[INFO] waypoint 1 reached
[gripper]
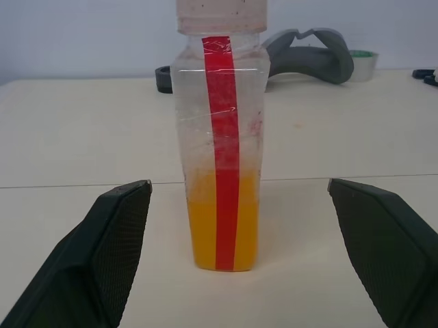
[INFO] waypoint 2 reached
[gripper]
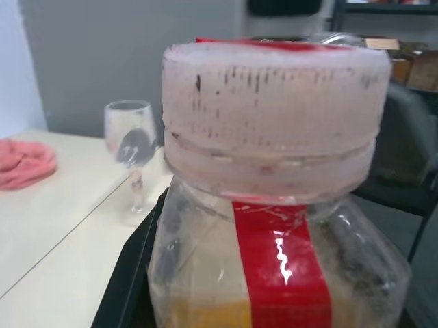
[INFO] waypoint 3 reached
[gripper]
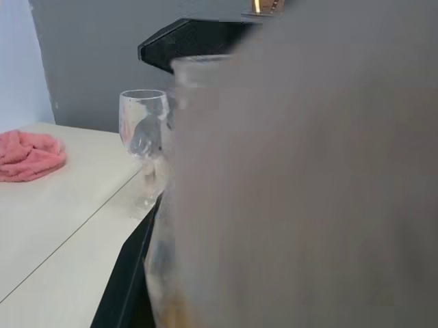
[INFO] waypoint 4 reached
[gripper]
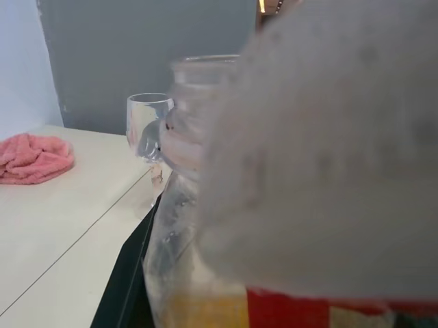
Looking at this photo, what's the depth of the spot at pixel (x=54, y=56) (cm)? 71.7 centimeters
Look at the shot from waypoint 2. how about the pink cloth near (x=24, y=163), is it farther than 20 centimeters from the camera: yep
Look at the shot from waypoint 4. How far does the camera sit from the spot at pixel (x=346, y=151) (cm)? 8.6 centimeters
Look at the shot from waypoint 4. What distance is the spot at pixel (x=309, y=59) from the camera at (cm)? 10.6 centimeters
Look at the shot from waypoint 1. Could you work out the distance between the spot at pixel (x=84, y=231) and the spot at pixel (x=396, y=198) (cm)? 8.2 centimeters
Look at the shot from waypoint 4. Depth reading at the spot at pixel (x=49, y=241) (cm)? 34.7 centimeters
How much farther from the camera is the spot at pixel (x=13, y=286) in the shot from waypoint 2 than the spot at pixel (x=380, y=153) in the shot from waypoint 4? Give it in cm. 21.2 centimeters
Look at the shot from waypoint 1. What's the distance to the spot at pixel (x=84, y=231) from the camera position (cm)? 6.5 centimeters
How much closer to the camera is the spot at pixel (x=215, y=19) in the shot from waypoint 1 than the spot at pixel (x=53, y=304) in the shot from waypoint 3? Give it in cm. 15.2 centimeters
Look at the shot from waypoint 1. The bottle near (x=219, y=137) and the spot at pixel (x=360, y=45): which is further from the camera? the spot at pixel (x=360, y=45)
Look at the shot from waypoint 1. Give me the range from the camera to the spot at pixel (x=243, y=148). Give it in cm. 12.9 centimeters
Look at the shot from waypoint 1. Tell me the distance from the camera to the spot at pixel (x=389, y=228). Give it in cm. 6.9 centimeters
